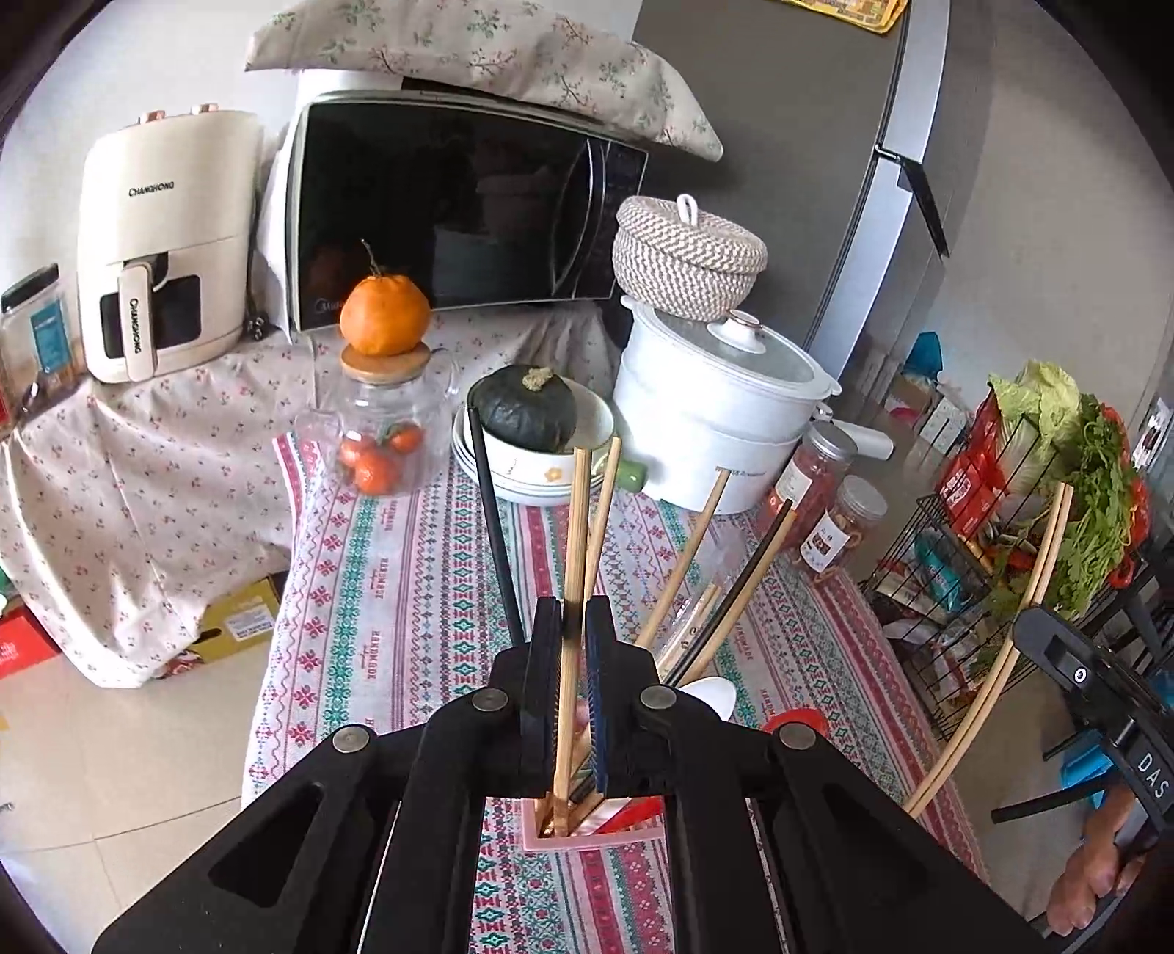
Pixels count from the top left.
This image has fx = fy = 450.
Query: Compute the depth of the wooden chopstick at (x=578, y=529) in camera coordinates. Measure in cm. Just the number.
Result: 14.2
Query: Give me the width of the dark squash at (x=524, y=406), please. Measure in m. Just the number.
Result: 0.108
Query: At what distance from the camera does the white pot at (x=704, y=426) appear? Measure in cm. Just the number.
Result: 41.3
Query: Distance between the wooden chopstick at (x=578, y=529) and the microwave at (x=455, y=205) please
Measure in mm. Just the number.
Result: 443
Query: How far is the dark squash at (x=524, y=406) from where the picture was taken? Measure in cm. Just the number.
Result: 39.9
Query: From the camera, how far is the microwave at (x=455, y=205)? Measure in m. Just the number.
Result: 0.408
